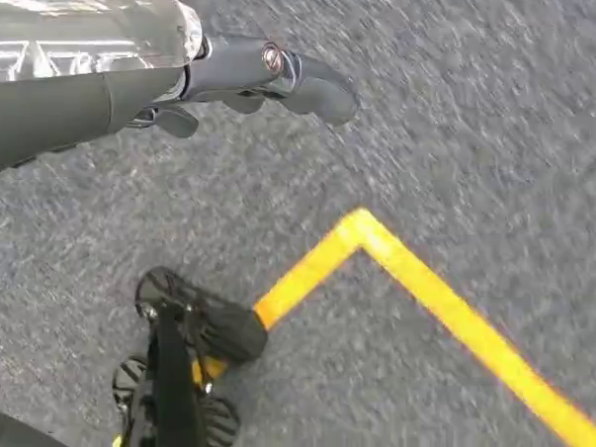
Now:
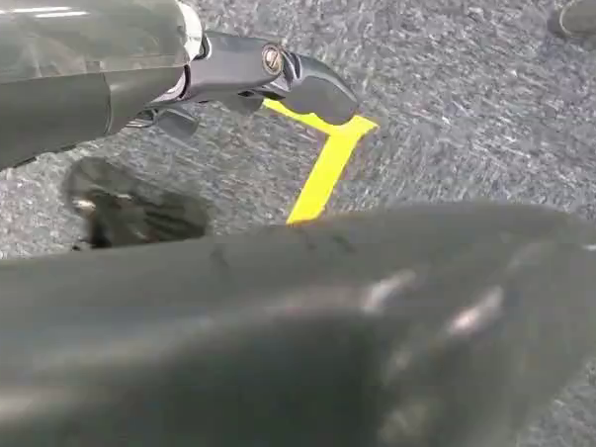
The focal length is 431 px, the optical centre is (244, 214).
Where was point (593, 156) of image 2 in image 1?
out of view
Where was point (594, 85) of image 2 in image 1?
out of view
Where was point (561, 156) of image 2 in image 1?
out of view
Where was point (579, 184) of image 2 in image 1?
out of view
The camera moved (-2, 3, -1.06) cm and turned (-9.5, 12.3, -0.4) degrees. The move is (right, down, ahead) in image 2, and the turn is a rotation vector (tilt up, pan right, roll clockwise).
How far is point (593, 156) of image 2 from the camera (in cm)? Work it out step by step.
Match in image 1: out of view, so can't triangulate
Estimated depth ≈ 68.5 cm
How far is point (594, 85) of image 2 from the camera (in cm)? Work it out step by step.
Match in image 1: out of view, so can't triangulate
Estimated depth ≈ 65.5 cm
